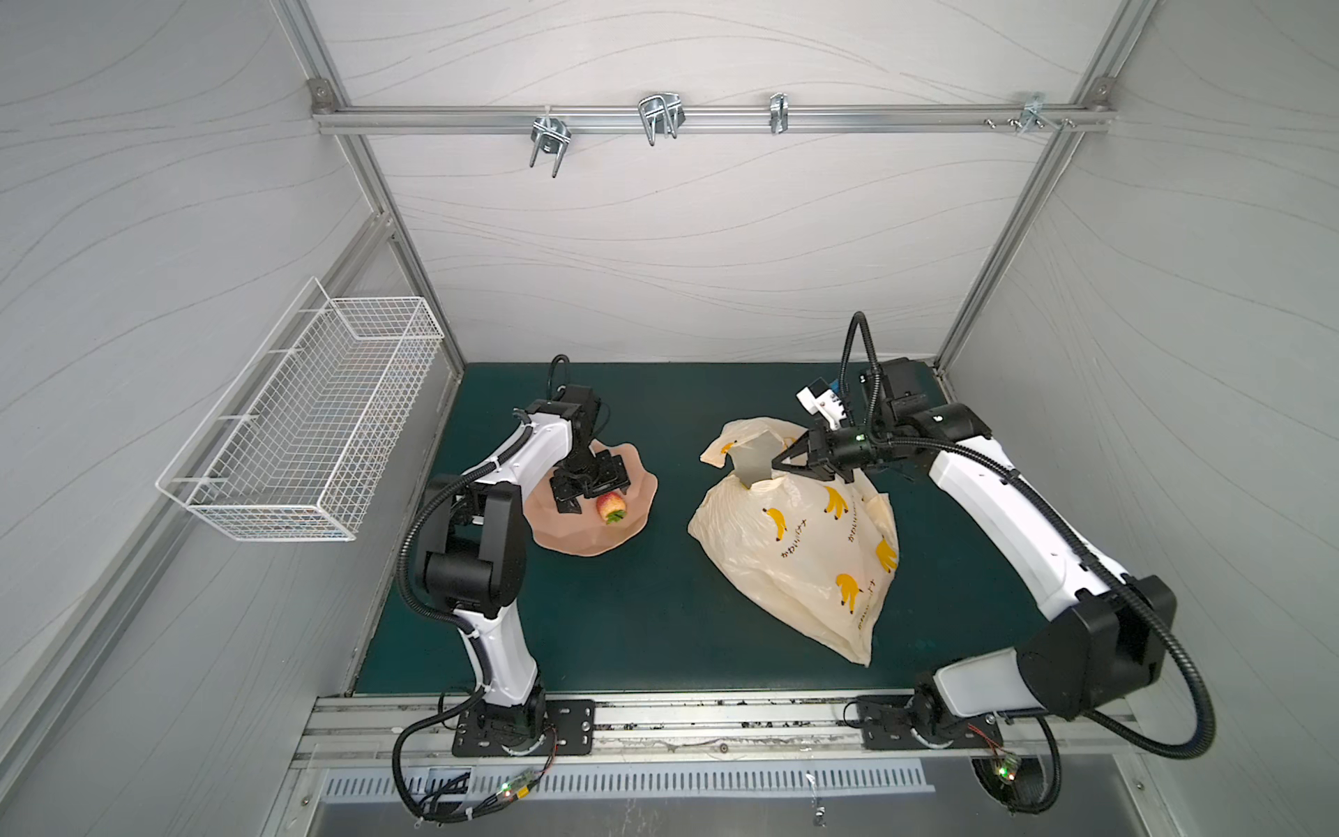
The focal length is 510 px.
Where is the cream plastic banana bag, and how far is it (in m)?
(821, 556), 0.787 m
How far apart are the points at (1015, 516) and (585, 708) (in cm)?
64.3
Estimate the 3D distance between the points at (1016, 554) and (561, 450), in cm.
51.5
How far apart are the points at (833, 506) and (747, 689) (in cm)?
31.4
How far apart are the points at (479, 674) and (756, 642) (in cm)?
41.8
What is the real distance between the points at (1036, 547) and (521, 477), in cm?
50.8
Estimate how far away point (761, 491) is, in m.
0.724
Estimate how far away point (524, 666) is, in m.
0.628
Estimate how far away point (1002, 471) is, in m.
0.515
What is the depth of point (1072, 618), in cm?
41.7
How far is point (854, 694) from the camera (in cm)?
79.7
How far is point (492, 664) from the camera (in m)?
0.583
